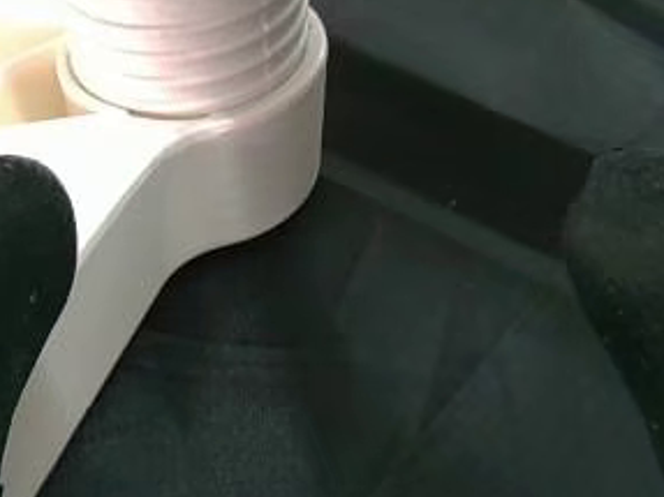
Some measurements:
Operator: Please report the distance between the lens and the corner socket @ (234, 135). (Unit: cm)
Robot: 20.8 cm
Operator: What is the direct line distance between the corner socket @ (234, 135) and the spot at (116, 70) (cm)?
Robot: 3.0 cm
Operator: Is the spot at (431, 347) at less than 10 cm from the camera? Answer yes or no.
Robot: no
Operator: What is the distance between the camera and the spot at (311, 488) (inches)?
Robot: 8.3 in
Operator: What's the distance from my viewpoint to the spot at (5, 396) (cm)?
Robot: 8.2 cm
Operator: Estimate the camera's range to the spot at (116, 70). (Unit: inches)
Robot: 7.8 in
